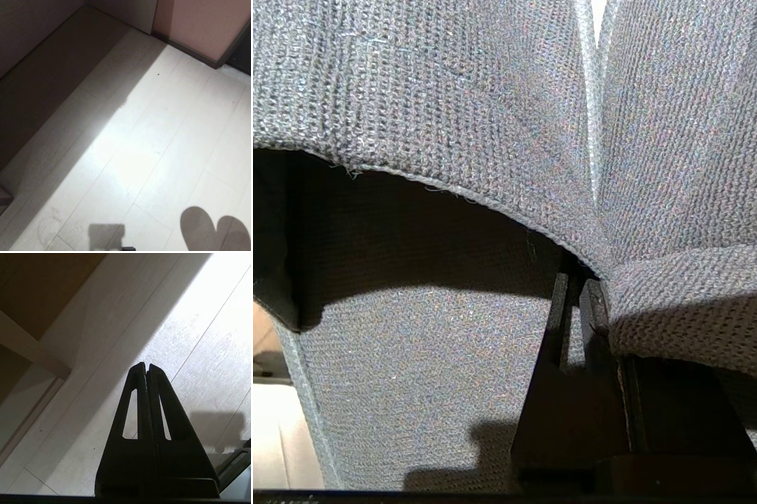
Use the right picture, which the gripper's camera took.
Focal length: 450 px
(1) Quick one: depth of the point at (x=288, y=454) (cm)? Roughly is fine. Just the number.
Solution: 39
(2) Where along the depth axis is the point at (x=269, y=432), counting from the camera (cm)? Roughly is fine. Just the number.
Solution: 40
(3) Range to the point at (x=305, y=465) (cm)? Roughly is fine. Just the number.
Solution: 39
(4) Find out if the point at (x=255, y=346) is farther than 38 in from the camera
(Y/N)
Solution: N
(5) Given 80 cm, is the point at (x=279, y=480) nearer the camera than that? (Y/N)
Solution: Y
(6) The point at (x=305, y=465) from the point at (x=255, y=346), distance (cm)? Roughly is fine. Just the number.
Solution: 33
